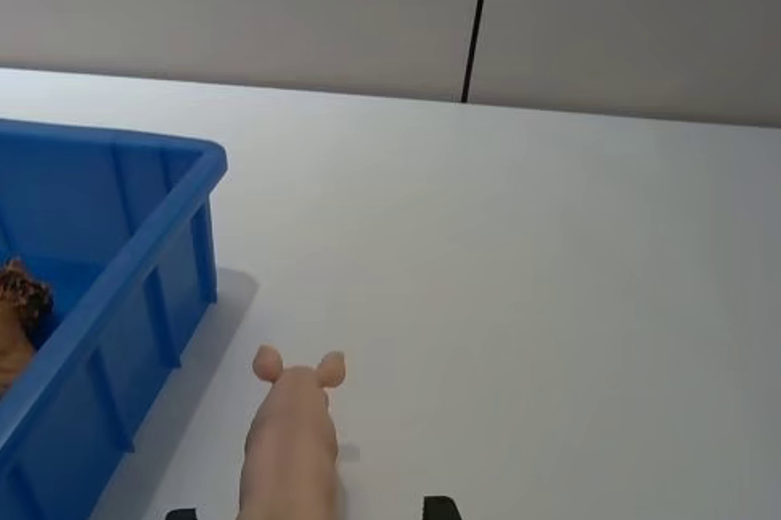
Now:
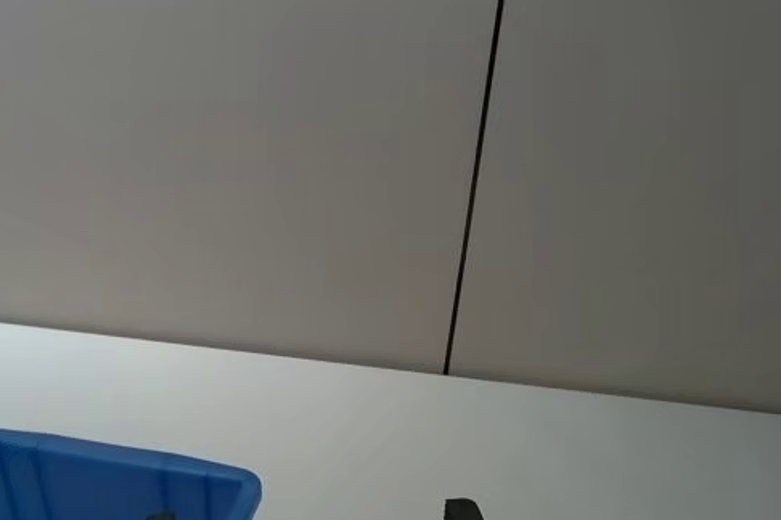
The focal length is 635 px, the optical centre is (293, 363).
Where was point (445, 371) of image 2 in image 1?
[464, 99]
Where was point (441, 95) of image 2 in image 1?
out of view
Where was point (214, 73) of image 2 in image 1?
out of view
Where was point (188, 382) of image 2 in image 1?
[168, 117]
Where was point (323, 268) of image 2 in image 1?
out of view
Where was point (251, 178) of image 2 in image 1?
out of view
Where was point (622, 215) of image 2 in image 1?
out of view
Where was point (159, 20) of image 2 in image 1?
out of view
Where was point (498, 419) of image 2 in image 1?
[519, 143]
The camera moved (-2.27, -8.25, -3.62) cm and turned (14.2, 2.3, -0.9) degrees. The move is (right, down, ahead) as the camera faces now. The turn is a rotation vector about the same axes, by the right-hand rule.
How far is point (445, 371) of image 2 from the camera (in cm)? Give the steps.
Match in image 1: (464, 99)
Lens distortion: small
Without the rotation = (464, 99) rotated by (-14.2, -2.3, 0.9) degrees = (429, 273)
Parallax in y = 273 − 371 = -98 px
Pixels from centre = 273 − 363 = -90 px
Depth = (focal length × move down − pixels from centre × move ahead) ÷ parallax = (635 × (-8.25) − (-90) × (-3.62)) ÷ (-98) = (-5238.75 − 325.8) ÷ (-98) = -5564.55 ÷ (-98) = 56.8 cm
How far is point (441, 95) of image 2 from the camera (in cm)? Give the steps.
Match in image 1: out of view, so can't triangulate
Depth by eye ≈ 46.0 cm
